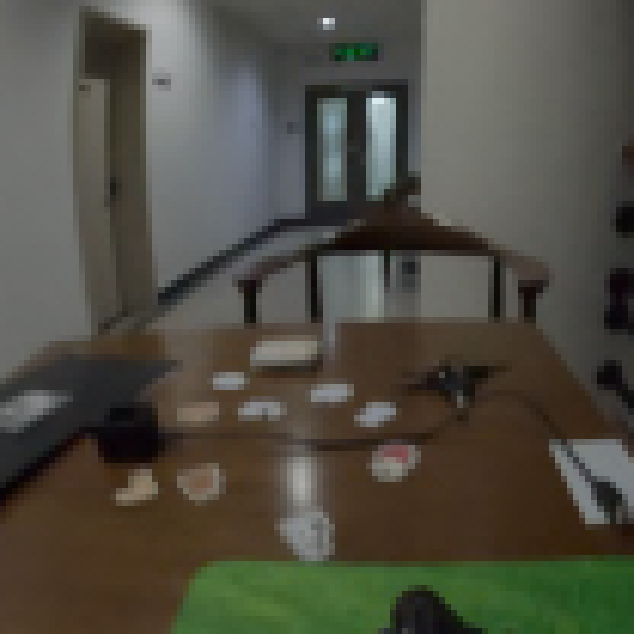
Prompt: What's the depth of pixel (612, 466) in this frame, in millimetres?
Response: Roughly 324 mm.

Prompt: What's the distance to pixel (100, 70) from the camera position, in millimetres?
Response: Roughly 3013 mm.

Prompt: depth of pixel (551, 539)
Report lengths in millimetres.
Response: Roughly 263 mm.

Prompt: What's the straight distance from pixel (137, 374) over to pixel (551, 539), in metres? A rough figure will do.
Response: Roughly 0.45 m.

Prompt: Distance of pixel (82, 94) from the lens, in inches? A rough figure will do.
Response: Roughly 114 in.

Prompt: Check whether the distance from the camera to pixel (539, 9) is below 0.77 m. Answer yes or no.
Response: No.

